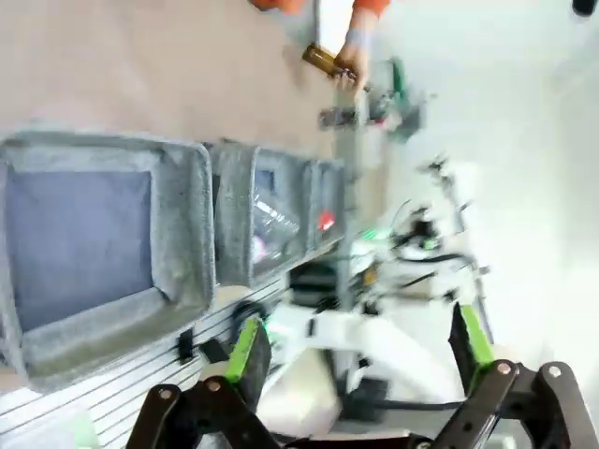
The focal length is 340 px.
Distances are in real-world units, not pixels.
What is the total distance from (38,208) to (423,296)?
7.867ft

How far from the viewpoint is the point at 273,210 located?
647mm

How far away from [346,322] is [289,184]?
459mm

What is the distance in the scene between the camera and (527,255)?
9.398 ft

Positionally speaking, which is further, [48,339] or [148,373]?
[148,373]

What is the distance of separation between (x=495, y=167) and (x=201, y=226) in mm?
3269

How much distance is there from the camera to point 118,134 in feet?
0.897

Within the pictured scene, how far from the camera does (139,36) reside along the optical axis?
368 millimetres

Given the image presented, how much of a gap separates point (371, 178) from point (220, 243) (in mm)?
1765

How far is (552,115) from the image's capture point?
2508 millimetres

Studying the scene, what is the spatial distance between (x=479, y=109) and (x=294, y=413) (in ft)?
10.266

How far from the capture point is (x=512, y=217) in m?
2.895

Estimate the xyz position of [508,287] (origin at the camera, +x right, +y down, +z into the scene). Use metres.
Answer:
(2.144, 0.596, 2.994)

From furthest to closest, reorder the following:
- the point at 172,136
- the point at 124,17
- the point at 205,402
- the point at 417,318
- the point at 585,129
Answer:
the point at 417,318 > the point at 585,129 > the point at 172,136 > the point at 124,17 > the point at 205,402

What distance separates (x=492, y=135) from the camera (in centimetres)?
285.7

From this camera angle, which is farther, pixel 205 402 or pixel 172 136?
pixel 172 136

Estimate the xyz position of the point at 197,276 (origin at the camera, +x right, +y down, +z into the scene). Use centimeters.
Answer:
(-13.8, 6.3, 44.3)

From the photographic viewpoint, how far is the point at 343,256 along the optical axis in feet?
6.609

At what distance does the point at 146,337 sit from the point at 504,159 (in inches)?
134.07

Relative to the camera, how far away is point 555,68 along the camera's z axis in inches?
86.31

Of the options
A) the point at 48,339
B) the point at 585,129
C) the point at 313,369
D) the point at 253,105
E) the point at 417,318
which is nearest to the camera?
the point at 48,339

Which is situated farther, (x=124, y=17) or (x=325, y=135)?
(x=325, y=135)

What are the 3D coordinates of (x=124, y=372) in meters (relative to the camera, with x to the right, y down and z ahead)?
(-0.315, 0.258, 0.518)
